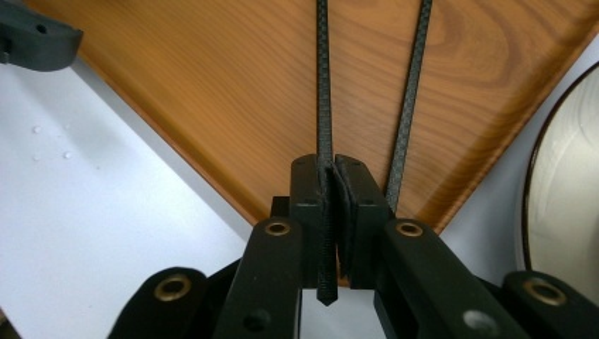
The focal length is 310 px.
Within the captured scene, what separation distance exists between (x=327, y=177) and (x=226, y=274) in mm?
45

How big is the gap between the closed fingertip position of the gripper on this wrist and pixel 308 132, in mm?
35

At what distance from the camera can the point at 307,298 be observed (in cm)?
11.9

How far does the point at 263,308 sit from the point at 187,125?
0.109m

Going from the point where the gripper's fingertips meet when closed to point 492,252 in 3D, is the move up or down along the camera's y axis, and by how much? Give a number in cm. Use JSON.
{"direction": "down", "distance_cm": 2.5}

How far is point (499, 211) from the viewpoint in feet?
0.424

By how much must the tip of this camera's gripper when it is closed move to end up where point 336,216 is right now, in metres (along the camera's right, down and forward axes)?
(0.003, 0.006, -0.021)

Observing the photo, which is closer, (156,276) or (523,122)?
(156,276)

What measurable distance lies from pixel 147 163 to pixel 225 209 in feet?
0.140

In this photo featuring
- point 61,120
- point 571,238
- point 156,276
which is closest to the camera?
point 156,276

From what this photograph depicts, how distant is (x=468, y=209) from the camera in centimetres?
13.0

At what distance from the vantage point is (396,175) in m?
0.124

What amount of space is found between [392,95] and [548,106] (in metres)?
0.071

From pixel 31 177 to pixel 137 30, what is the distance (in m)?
0.086

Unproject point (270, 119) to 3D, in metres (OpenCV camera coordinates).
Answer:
(-0.012, -0.023, 0.138)

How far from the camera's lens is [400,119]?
0.132m

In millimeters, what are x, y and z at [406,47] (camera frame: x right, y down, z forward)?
(51, -58, 144)

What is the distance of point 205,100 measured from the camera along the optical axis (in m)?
0.142

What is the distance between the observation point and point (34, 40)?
9.8 cm

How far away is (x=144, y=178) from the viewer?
0.448ft

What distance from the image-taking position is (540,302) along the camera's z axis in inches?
2.12

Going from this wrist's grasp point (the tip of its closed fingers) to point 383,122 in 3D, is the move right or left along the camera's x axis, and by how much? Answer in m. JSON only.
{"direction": "right", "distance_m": 0.029}

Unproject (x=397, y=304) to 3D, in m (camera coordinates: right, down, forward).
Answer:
(0.022, 0.030, 0.069)

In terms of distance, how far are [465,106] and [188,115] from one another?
0.125 metres

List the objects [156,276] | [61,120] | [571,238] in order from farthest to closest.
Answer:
1. [61,120]
2. [571,238]
3. [156,276]

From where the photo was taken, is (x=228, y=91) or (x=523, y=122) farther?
(x=228, y=91)

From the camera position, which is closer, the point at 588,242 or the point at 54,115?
the point at 588,242
